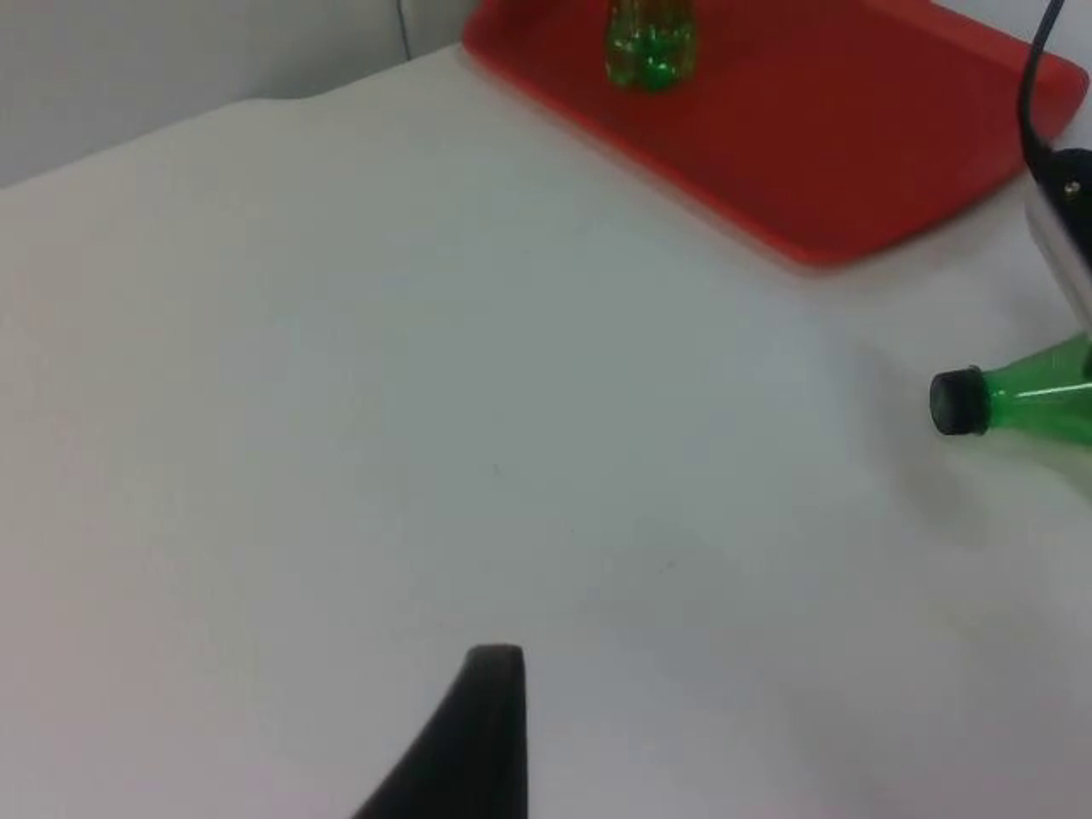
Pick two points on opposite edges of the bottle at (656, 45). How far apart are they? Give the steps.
Real size ≈ 5.9 cm
Edges: (606, 45), (697, 45)
Size in pixels = 697 - 606 = 91 px
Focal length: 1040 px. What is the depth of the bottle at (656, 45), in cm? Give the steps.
Distance from the camera = focal length × real size / size in pixels = 1040 × 5.9 / 91 = 67.4 cm
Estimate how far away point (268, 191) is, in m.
0.657
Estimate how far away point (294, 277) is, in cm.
60.3
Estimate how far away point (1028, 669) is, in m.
0.418
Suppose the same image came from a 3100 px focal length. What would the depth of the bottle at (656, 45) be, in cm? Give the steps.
Distance from the camera = focal length × real size / size in pixels = 3100 × 5.9 / 91 = 201.0 cm
